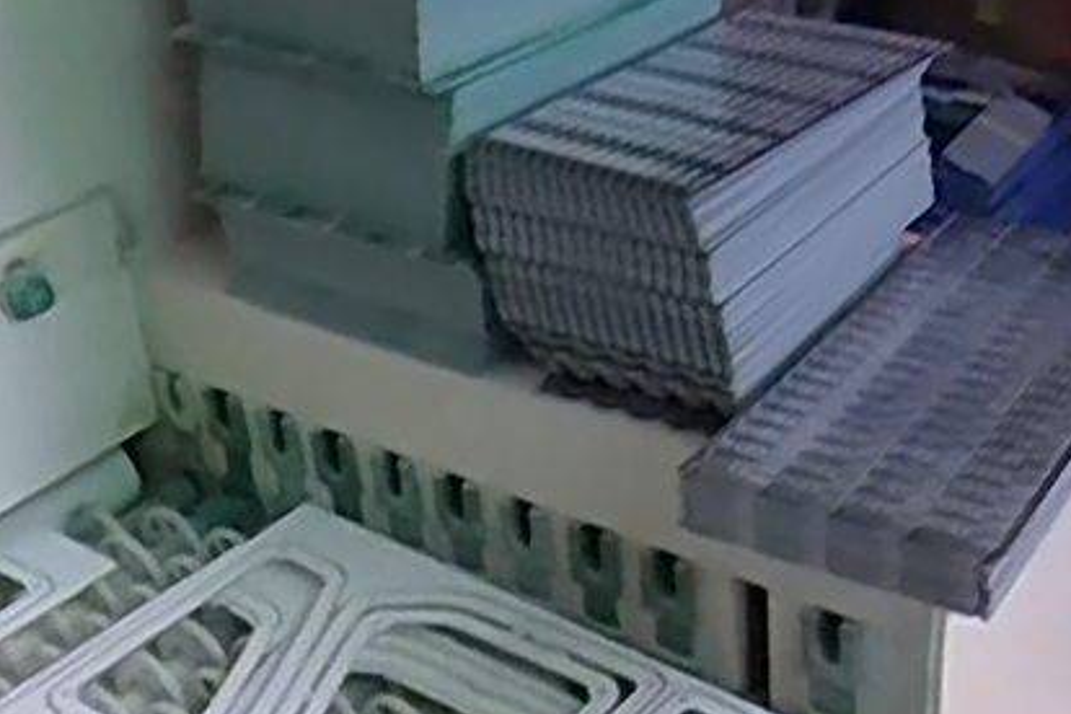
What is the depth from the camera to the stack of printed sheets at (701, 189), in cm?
63.4
